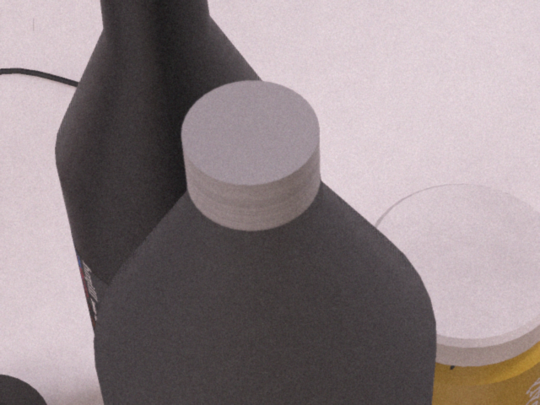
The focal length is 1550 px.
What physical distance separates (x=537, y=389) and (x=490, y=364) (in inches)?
1.27

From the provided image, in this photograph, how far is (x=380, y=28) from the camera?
0.788 metres

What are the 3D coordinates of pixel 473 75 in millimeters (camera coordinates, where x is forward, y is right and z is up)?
(765, 100, 63)

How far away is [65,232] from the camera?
2.342 ft

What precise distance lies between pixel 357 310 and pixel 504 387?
15.6 centimetres

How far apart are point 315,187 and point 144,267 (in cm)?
5.5

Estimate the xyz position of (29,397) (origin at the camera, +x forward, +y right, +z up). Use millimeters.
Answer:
(637, -99, -80)

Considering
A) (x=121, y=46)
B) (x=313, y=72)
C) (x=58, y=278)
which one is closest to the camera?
(x=121, y=46)

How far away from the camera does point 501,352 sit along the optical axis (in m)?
0.492

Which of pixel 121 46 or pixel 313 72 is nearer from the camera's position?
pixel 121 46

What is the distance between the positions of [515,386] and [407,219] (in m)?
0.065

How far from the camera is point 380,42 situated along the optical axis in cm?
78.1

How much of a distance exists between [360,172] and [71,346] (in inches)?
6.28

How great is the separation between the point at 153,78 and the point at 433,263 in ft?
0.383

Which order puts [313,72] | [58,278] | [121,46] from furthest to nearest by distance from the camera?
[313,72]
[58,278]
[121,46]

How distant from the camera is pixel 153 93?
454 millimetres

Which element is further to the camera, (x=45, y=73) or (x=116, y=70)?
(x=45, y=73)

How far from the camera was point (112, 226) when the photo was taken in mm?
480

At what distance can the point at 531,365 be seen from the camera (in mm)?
503

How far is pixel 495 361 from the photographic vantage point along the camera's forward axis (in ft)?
1.627

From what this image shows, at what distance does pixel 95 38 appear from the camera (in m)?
0.791

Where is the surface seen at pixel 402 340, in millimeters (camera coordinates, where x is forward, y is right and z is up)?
(378, 32, -34)
